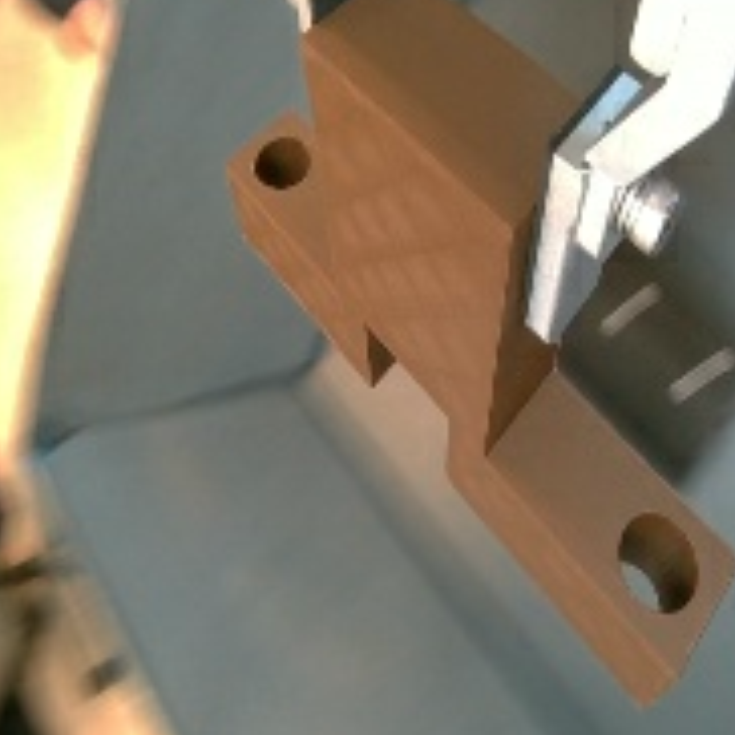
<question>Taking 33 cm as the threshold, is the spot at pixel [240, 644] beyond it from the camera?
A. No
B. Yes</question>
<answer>B. Yes</answer>
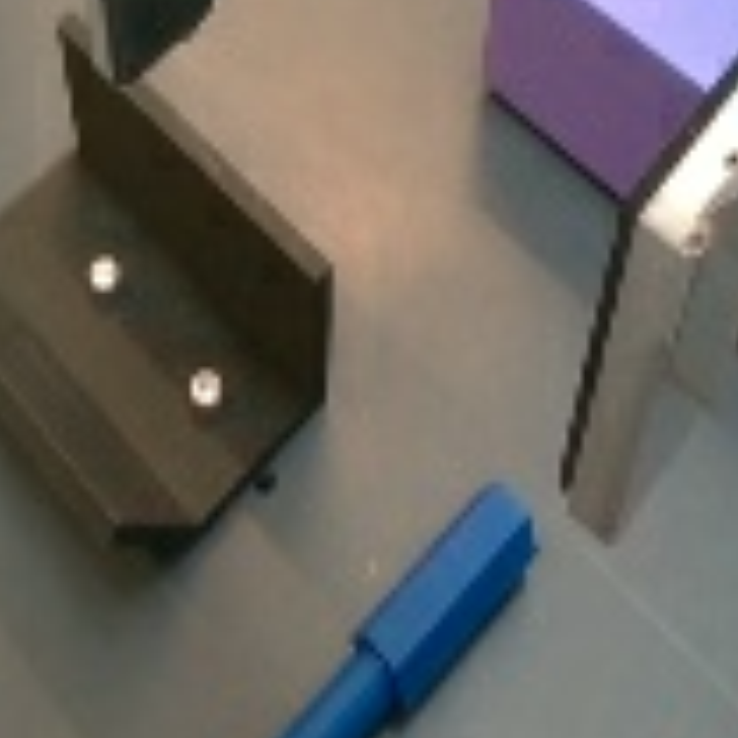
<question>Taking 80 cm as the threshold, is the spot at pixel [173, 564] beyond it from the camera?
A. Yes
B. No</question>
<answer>B. No</answer>
